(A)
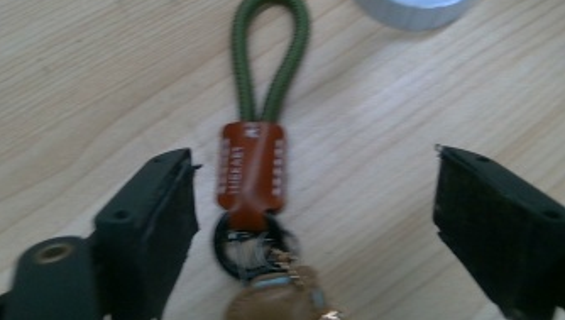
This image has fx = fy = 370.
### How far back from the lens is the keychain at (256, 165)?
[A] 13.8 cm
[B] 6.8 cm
[A]

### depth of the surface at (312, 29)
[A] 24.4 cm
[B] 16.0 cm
[B]

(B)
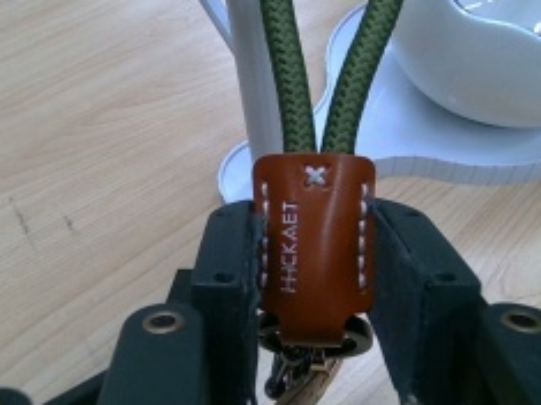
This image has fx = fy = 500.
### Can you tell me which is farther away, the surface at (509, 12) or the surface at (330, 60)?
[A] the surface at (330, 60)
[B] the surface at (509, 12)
[A]

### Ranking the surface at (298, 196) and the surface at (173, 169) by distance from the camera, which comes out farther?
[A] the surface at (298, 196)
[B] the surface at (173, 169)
[B]

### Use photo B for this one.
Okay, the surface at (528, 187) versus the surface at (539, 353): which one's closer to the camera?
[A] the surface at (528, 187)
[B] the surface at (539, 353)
[B]

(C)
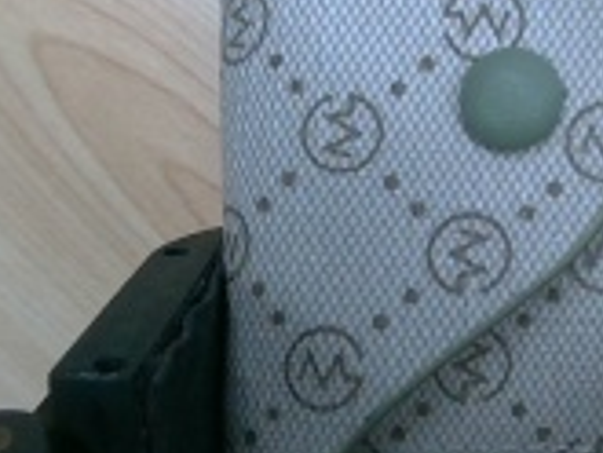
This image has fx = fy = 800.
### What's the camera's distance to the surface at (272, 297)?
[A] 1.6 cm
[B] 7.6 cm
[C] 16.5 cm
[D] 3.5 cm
[B]

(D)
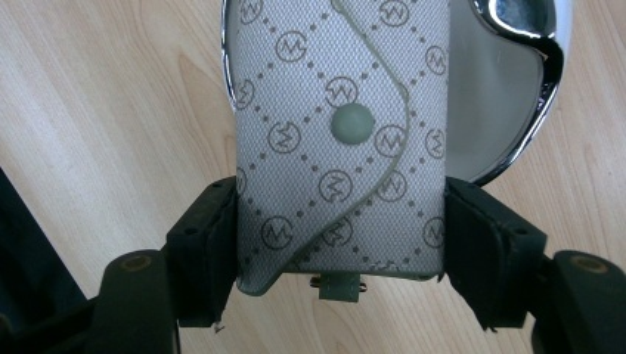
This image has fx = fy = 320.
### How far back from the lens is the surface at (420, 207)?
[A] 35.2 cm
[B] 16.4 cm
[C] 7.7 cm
[C]

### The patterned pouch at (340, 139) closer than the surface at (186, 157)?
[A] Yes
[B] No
[A]

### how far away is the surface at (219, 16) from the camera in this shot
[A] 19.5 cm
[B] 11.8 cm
[A]

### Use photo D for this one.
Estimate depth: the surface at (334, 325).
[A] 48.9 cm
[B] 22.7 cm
[B]

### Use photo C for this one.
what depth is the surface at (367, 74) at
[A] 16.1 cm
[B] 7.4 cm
[B]

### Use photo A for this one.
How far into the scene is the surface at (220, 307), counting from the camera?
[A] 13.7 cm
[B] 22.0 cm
[A]

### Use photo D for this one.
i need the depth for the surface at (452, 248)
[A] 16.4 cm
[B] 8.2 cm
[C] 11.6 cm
[B]

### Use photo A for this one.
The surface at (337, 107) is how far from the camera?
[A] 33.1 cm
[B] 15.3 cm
[B]

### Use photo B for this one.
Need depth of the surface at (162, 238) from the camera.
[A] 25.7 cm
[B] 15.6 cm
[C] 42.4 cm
[A]

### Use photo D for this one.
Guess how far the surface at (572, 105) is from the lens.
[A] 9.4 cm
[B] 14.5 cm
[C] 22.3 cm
[C]

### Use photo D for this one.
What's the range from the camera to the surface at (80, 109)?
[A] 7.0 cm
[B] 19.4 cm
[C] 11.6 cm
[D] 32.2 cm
[B]

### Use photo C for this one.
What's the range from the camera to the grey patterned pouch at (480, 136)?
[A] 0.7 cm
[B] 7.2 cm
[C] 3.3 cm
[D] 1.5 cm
[B]

